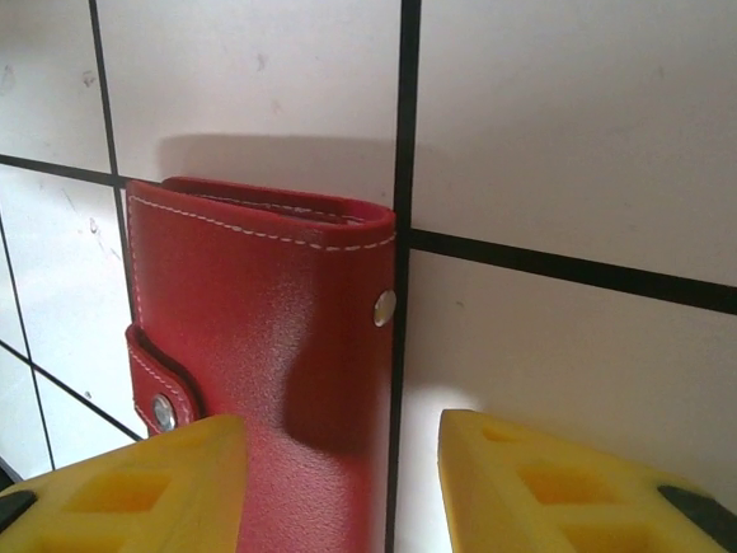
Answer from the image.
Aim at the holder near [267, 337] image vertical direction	up
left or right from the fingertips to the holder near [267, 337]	left
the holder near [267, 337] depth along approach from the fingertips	10 mm
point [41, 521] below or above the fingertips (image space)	below
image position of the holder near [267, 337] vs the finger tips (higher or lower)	higher
